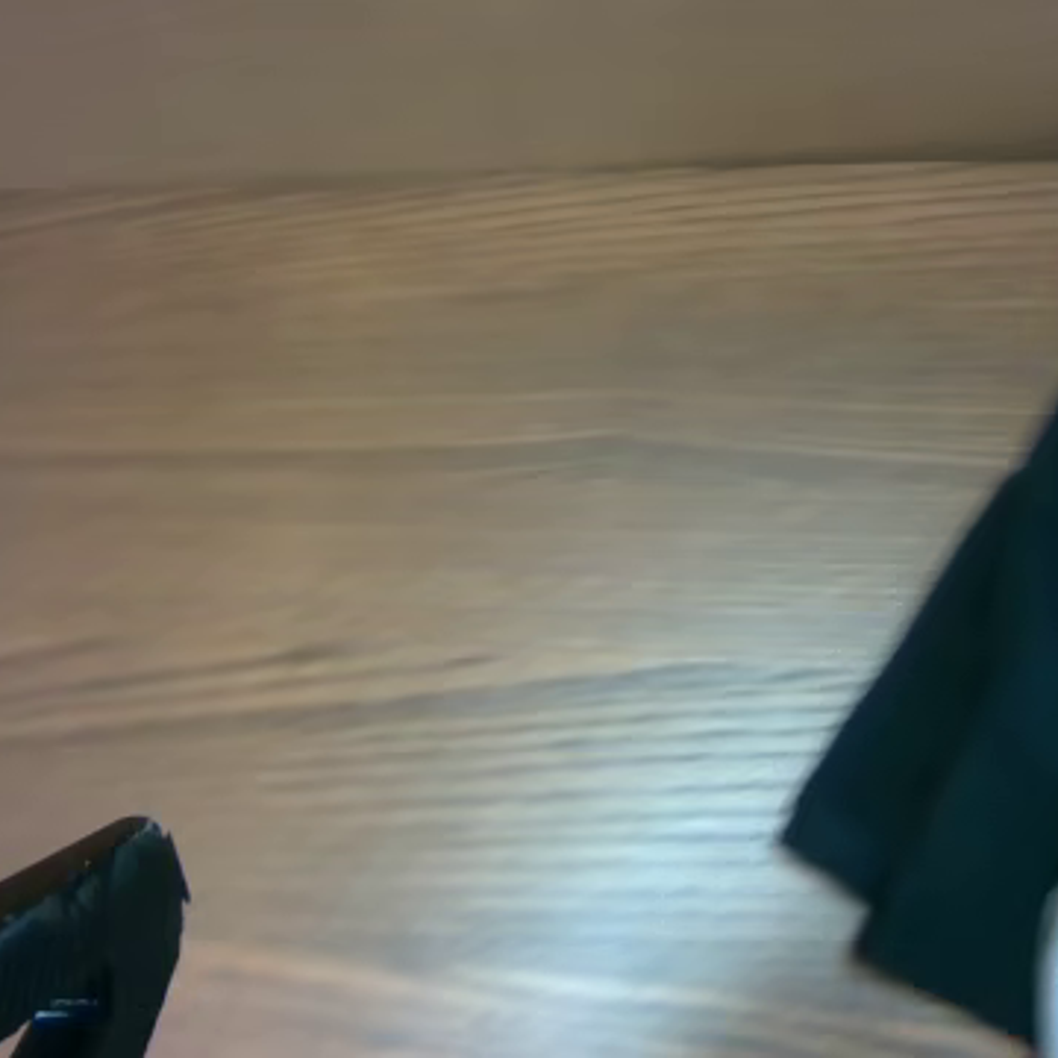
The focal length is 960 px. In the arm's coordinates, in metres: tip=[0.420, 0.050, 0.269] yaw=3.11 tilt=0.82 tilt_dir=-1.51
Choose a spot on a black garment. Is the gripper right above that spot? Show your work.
Black garment: pixel (983, 768)
Where the gripper would land: (702, 904)
Offset right in the image ~ 0.101 m
Offset up in the image ~ 0.044 m
Image right, in the arm's axes = (cos(yaw), sin(yaw)) = (cos(3.11), sin(3.11)) = (-1.000, 0.032)
Image up, in the arm's axes = (-sin(yaw), cos(yaw)) = (-0.032, -1.000)
Move = offset right * image right + offset up * image up = 0.101 * (-1.000, 0.032) + 0.044 * (-0.032, -1.000) = (-0.102, -0.041) m
New position = tip + move = (0.420, 0.050) + (-0.102, -0.041) = (0.318, 0.009) m
Distance to move = sqrt((-0.102)**2 + (-0.041)**2) = 0.110 m
Lined up (within 0.02 m)? 0.110 >= 0.02, so no
